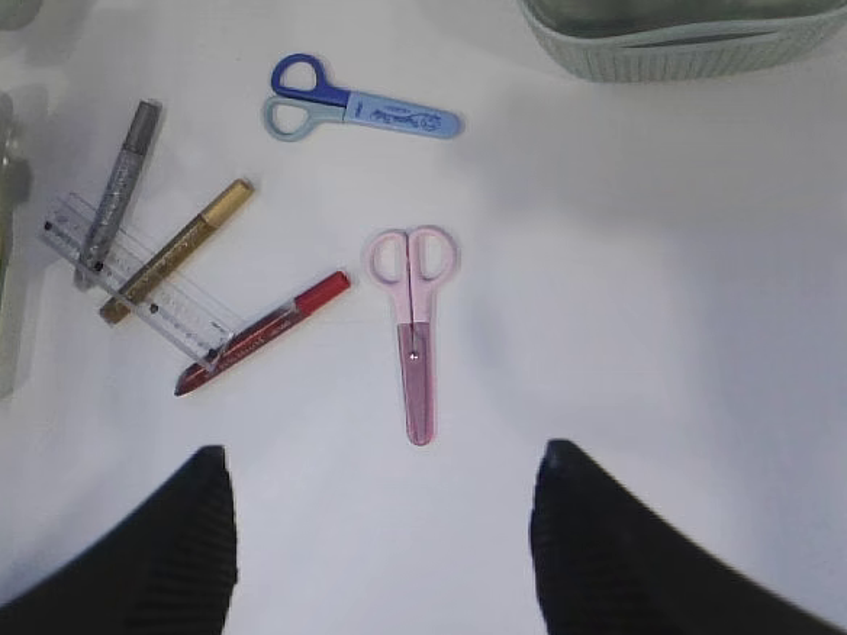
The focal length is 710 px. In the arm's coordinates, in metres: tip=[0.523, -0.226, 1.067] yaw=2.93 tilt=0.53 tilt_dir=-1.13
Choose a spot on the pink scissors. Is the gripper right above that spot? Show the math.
Pink scissors: at (414, 289)
Where the gripper would land: (541, 352)
Error right in the picture ≈ -0.071 m
Error up in the picture ≈ 0.035 m
Picture right, in the arm's axes = (cos(yaw), sin(yaw)) = (cos(2.93), sin(2.93)) = (-0.978, 0.210)
Picture up, in the arm's axes = (-sin(yaw), cos(yaw)) = (-0.210, -0.978)
Move = error right · picture right + error up · picture up = -0.071 · (-0.978, 0.210) + 0.035 · (-0.210, -0.978) = (0.062, -0.049) m
Target = tip + move = (0.523, -0.226) + (0.062, -0.049) = (0.585, -0.275) m
Length of the move = √(0.062² + (-0.049)²) = 0.079 m
Lined up (within 0.02 m)? 0.079 ≥ 0.02, so no
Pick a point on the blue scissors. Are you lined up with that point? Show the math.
Blue scissors: at (327, 102)
Where the gripper would land: (541, 352)
Error right in the picture ≈ -0.127 m
Error up in the picture ≈ 0.149 m
Picture right, in the arm's axes = (cos(yaw), sin(yaw)) = (cos(2.93), sin(2.93)) = (-0.978, 0.210)
Picture up, in the arm's axes = (-sin(yaw), cos(yaw)) = (-0.210, -0.978)
Move = error right · picture right + error up · picture up = -0.127 · (-0.978, 0.210) + 0.149 · (-0.210, -0.978) = (0.093, -0.172) m
Target = tip + move = (0.523, -0.226) + (0.093, -0.172) = (0.616, -0.398) m
Length of the move = √(0.093² + (-0.172)²) = 0.196 m
Lined up (within 0.02 m)? 0.196 ≥ 0.02, so no
